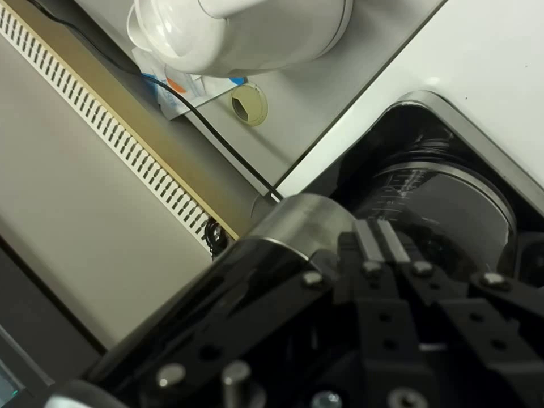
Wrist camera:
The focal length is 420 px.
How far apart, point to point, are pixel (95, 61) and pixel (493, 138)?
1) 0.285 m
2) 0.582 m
2
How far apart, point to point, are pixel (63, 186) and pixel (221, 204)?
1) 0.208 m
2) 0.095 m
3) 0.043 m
1
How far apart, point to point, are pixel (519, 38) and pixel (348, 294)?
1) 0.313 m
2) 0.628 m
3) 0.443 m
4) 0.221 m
1
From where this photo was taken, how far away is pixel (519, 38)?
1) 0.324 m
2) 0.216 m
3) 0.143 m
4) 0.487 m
1
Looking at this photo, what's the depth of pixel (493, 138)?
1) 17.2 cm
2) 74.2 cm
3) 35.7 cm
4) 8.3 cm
3
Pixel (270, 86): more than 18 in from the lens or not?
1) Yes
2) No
1
